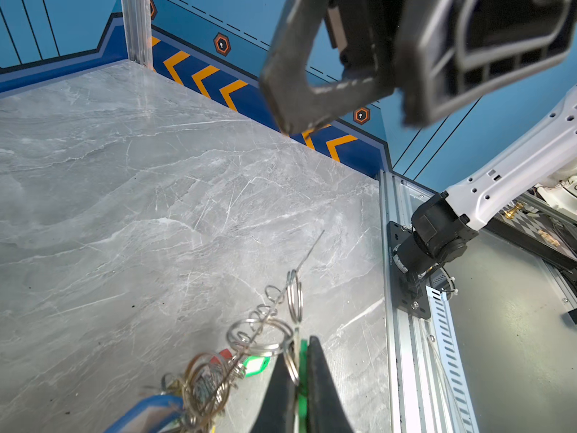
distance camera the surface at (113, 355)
25.4 cm
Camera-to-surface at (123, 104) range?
50.7 cm
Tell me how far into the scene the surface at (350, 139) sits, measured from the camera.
66.8 cm
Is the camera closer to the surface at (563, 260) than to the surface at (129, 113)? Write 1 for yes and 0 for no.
0
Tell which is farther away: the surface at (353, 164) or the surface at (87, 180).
the surface at (353, 164)
